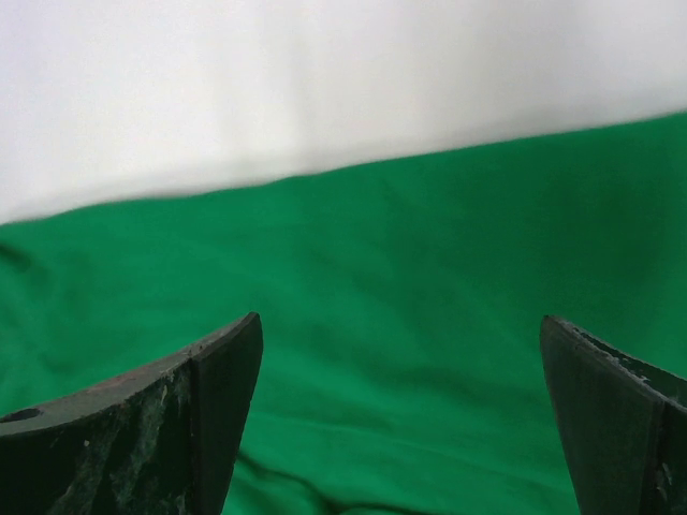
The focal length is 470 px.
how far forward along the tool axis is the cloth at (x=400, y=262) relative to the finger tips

5.8cm

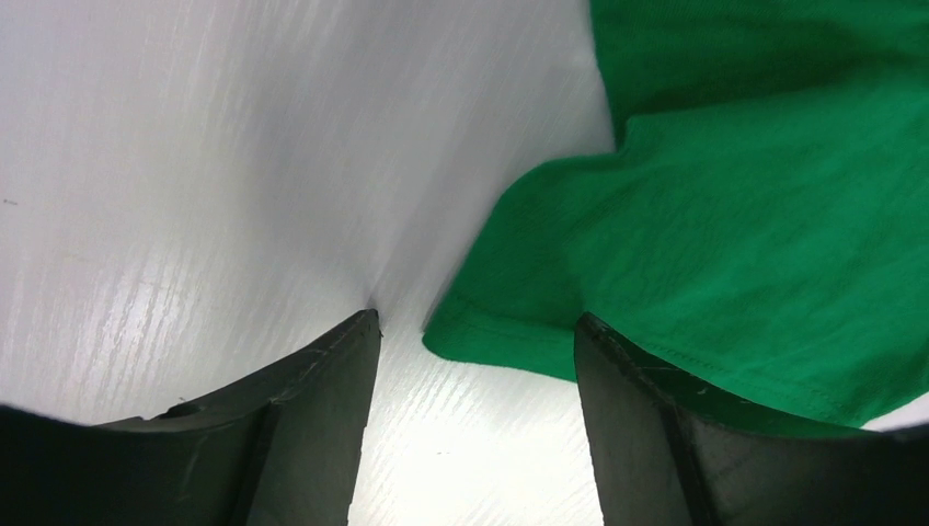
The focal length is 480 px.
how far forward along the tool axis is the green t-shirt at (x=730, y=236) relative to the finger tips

1.4cm

